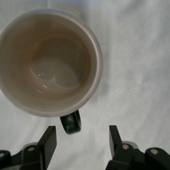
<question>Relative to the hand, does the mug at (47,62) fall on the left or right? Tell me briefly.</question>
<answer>It's left for the mug at (47,62).</answer>
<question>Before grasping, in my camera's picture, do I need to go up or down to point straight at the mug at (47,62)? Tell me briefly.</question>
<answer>Up.</answer>
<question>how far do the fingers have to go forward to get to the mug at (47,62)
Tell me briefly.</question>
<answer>I'd say 58 mm.</answer>
